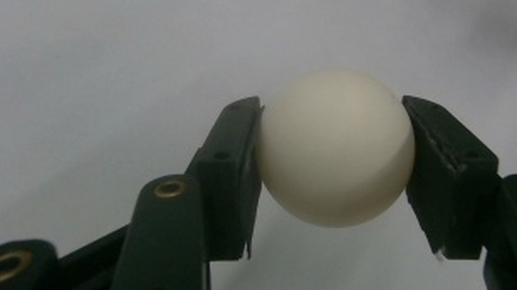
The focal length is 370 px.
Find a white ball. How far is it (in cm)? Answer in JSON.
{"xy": [336, 133], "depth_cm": 7.0}
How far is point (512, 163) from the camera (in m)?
0.22
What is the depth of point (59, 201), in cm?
13.8
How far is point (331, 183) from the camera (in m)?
0.07
